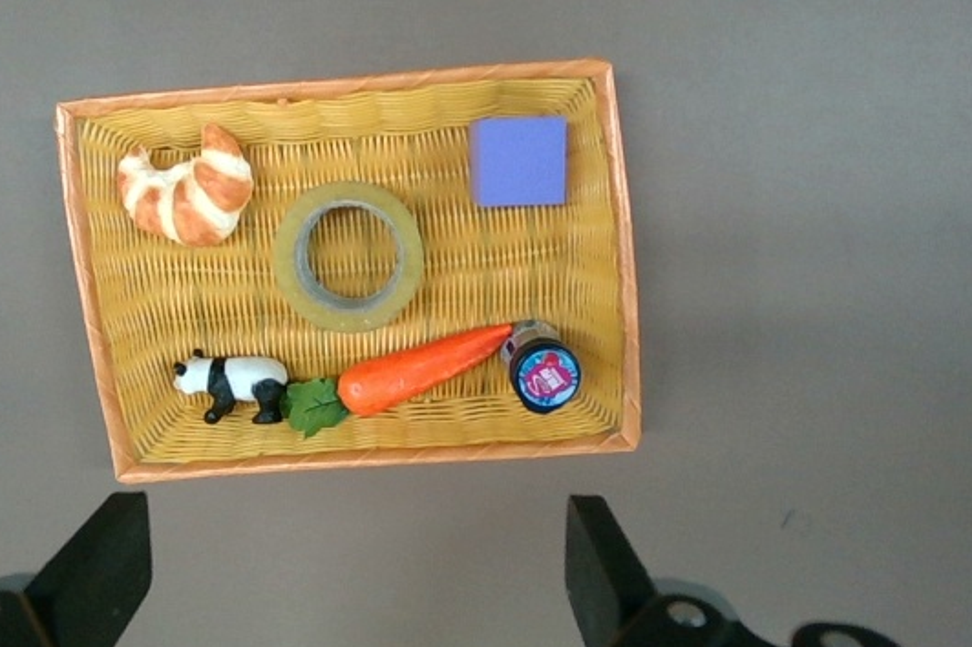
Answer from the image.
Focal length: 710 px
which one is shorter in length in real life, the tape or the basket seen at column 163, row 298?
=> the tape
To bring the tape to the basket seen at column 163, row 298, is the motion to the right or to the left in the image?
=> left
